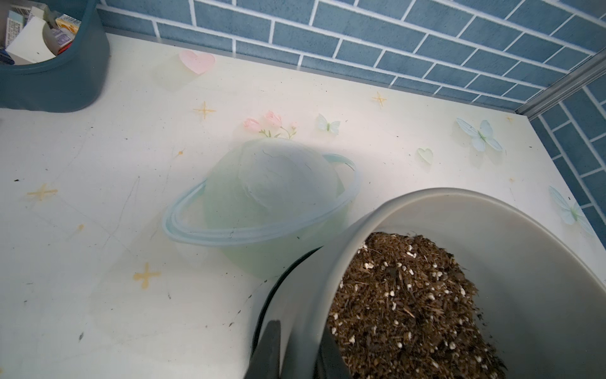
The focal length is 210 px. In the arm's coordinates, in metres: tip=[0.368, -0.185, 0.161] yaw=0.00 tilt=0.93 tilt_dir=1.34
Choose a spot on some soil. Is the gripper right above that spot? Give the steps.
Soil: pixel (402, 315)
Where the gripper would land: (255, 314)
Gap right in the picture ≈ 0.100 m
Gap up in the picture ≈ 0.001 m
Picture right, in the arm's axes = (cos(yaw), sin(yaw)) = (cos(0.00), sin(0.00)) = (1.000, 0.000)
Picture up, in the arm's axes = (-sin(yaw), cos(yaw)) = (0.000, 1.000)
Move = gap right × picture right + gap up × picture up = 0.100 × (1.000, 0.000) + 0.001 × (0.000, 1.000) = (0.100, 0.001) m
New position = tip + move = (0.368, -0.185) + (0.100, 0.001) = (0.468, -0.184) m
Length of the move = √(0.100² + 0.001²) = 0.100 m
Lined up (within 0.02 m)? 0.100 ≥ 0.02, so no
